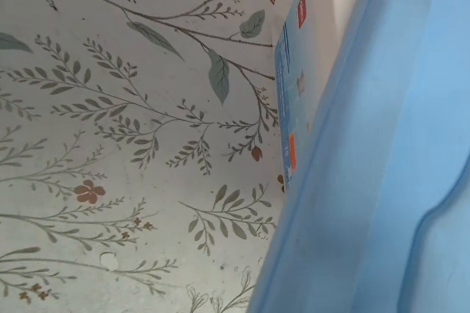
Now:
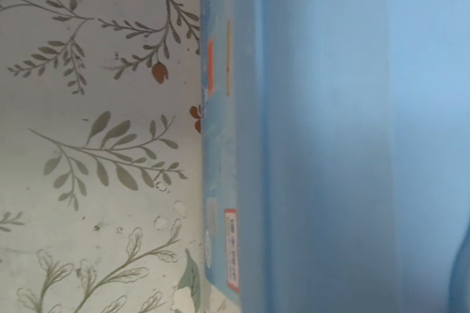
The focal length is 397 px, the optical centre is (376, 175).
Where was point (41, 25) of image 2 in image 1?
[184, 132]
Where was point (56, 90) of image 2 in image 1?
[193, 174]
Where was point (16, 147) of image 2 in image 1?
[172, 214]
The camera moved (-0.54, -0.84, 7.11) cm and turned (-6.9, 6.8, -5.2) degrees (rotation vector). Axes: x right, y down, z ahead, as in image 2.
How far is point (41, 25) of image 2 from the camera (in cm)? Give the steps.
Match in image 1: (184, 132)
Lens distortion: small, but non-square pixels can throw off triangulation
Depth ≈ 19.0 cm
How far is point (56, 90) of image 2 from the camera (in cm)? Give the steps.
Match in image 1: (193, 174)
Lens distortion: small, but non-square pixels can throw off triangulation
Depth ≈ 19.2 cm
